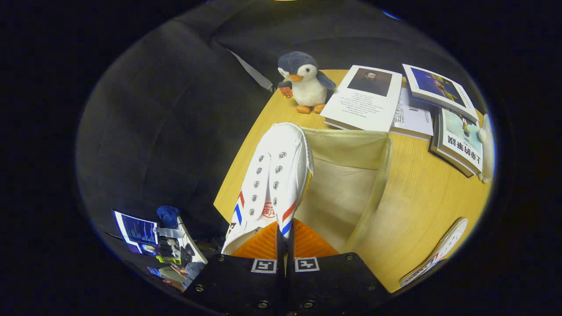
* **the spot at (178, 132) camera range:** 25.9 in
* **viewer distance to the white shoe near (274, 184):** 5.2 in
* **more remote of the spot at (225, 79) and the spot at (340, 189):** the spot at (225, 79)
* **the spot at (308, 85)/the spot at (180, 123) farther from lens:** the spot at (180, 123)
* **the white shoe near (274, 184) to the spot at (308, 85) dist:** 12.8 in
* **direct distance the spot at (322, 247)–the spot at (225, 79):** 40.9 in
* **distance the spot at (340, 189) to the spot at (280, 184):** 8.7 in
